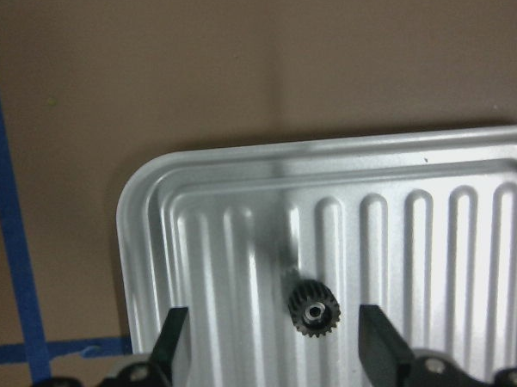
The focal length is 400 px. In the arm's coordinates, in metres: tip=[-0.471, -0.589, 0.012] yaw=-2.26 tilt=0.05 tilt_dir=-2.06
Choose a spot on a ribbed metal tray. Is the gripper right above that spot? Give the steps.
Ribbed metal tray: pixel (225, 224)
Where the gripper would land: (267, 301)
Error right in the picture ~ -0.018 m
Error up in the picture ~ 0.037 m
Picture right, in the arm's axes = (cos(yaw), sin(yaw)) = (cos(-2.26), sin(-2.26)) = (-0.636, -0.772)
Picture up, in the arm's axes = (-sin(yaw), cos(yaw)) = (0.772, -0.636)
Move = error right * picture right + error up * picture up = -0.018 * (-0.636, -0.772) + 0.037 * (0.772, -0.636) = (0.040, -0.010) m
Target = tip + move = (-0.471, -0.589) + (0.040, -0.010) = (-0.431, -0.599) m
Distance to move = sqrt(0.040**2 + (-0.010)**2) = 0.041 m
Lined up (within 0.02 m)? 0.041 >= 0.02, so no
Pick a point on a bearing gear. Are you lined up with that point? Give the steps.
Bearing gear: pixel (312, 310)
Where the gripper would land: (267, 301)
Error right in the picture ~ 0.020 m
Error up in the picture ~ -0.002 m
Picture right, in the arm's axes = (cos(yaw), sin(yaw)) = (cos(-2.26), sin(-2.26)) = (-0.636, -0.772)
Picture up, in the arm's axes = (-sin(yaw), cos(yaw)) = (0.772, -0.636)
Move = error right * picture right + error up * picture up = 0.020 * (-0.636, -0.772) + (-0.002) * (0.772, -0.636) = (-0.014, -0.014) m
Target = tip + move = (-0.471, -0.589) + (-0.014, -0.014) = (-0.485, -0.603) m
Distance to move = sqrt((-0.014)**2 + (-0.014)**2) = 0.01980 m
Lined up (within 0.02 m)? 0.01980 < 0.02, so yes
